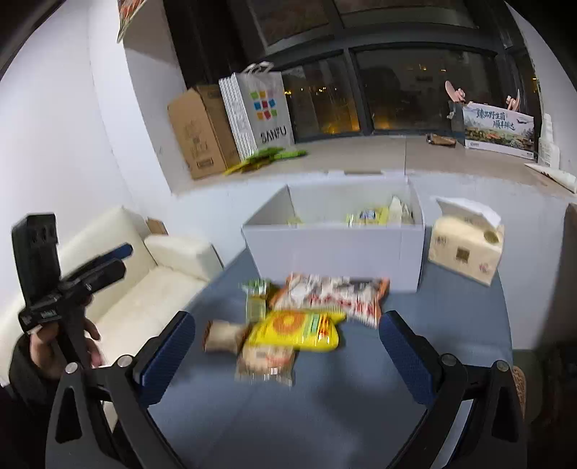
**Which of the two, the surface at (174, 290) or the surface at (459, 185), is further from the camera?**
the surface at (174, 290)

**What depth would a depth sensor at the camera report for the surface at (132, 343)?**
687 mm

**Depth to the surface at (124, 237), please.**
1060 mm

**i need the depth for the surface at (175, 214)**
971 mm

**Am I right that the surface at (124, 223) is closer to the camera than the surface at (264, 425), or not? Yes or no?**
no

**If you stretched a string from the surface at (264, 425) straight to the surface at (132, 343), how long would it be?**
785 mm

